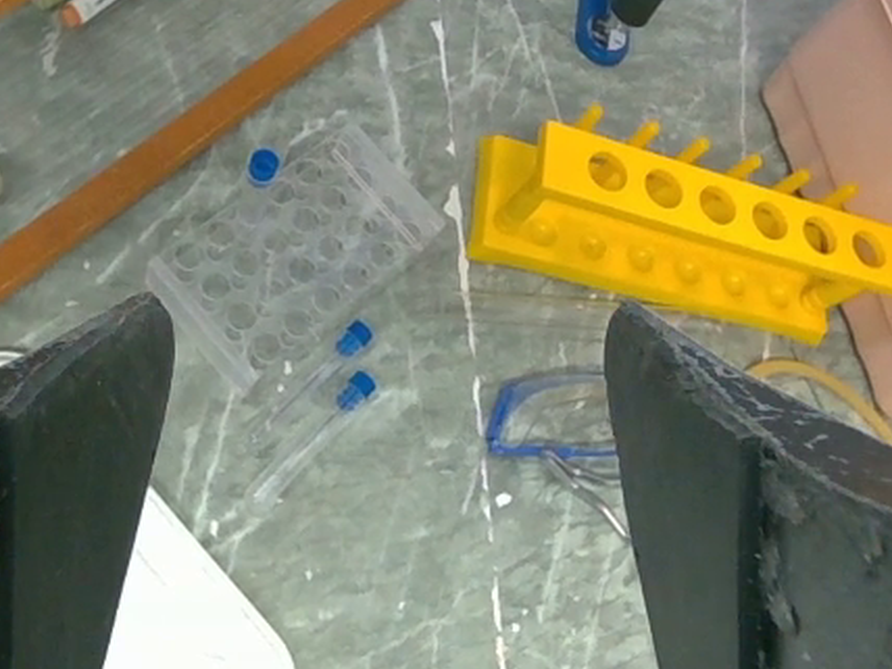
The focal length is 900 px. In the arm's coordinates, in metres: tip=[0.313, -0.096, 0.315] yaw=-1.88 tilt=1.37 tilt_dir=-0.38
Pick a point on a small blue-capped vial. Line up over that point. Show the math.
Small blue-capped vial: at (261, 165)
Where the gripper would land: (195, 534)
Gap right in the image ≈ 0.002 m
Gap up in the image ≈ 0.147 m
Image right, in the arm's axes = (cos(yaw), sin(yaw)) = (cos(-1.88), sin(-1.88)) = (-0.304, -0.953)
Image up, in the arm's axes = (-sin(yaw), cos(yaw)) = (0.953, -0.304)
Move = gap right × image right + gap up × image up = 0.002 × (-0.304, -0.953) + 0.147 × (0.953, -0.304) = (0.139, -0.047) m
Target = tip + move = (0.313, -0.096) + (0.139, -0.047) = (0.452, -0.143) m
Distance to move = √(0.139² + (-0.047)²) = 0.147 m
Lined up before moving (within 0.02 m)? 0.147 ≥ 0.02, so no
